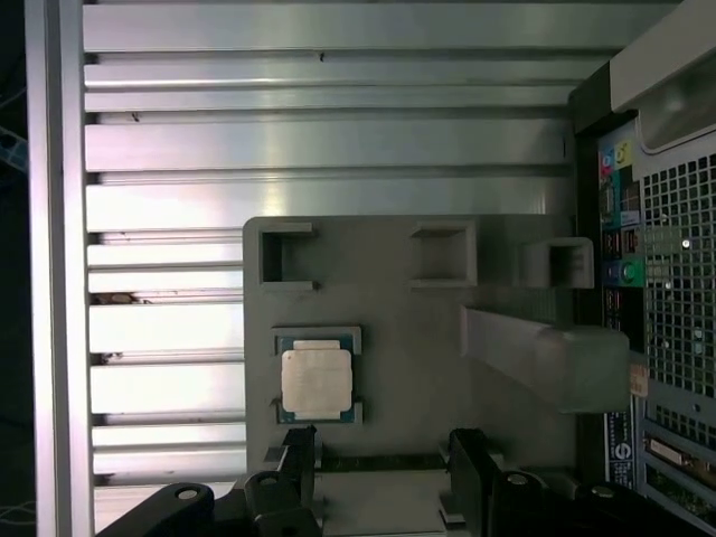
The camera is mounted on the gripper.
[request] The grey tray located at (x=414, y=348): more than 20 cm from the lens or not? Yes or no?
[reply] Yes
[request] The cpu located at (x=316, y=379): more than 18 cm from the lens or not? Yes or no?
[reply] Yes
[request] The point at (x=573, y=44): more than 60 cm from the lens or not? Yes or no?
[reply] No
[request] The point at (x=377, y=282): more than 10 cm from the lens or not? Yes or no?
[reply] Yes
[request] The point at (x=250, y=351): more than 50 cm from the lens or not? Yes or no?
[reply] No
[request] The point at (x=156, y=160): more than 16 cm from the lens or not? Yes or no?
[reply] Yes
